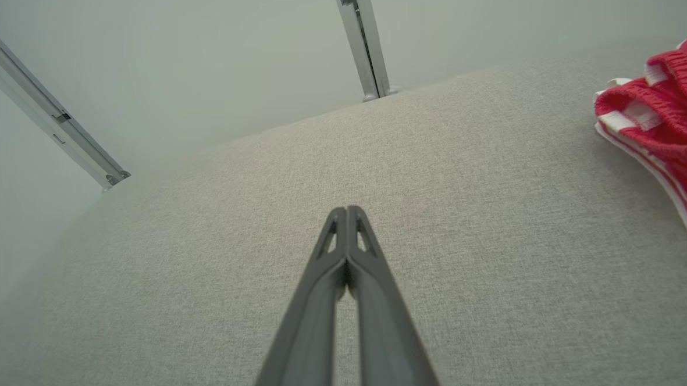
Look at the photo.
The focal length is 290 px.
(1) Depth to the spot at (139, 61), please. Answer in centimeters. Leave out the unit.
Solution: 80
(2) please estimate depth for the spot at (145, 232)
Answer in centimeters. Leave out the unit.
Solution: 38
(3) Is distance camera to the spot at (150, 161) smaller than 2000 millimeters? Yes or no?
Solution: Yes
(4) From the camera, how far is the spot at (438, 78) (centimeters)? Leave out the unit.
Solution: 78
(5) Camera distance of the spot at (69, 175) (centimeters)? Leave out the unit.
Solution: 87
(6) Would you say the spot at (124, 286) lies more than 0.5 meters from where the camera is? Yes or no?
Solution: No
